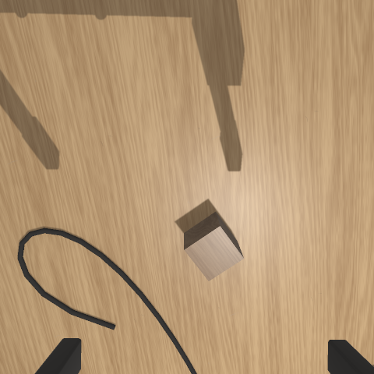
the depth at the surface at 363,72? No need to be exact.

26 cm

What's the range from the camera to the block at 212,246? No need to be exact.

26 cm

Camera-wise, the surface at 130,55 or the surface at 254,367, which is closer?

the surface at 130,55

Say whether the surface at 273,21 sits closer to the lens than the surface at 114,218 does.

yes

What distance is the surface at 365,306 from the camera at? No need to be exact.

31 cm

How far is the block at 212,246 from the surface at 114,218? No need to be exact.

9 cm

